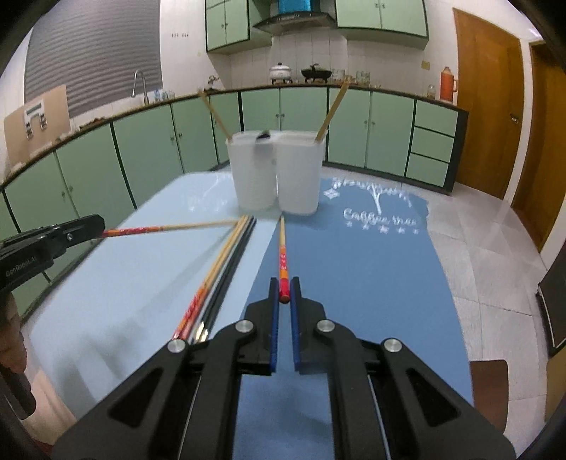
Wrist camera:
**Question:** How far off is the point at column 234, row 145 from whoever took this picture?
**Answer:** 30.3 centimetres

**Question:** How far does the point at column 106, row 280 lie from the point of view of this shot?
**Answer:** 23.7 centimetres

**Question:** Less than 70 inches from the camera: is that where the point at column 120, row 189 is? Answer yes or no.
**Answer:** yes

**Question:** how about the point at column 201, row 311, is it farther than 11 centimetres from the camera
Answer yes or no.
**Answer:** yes

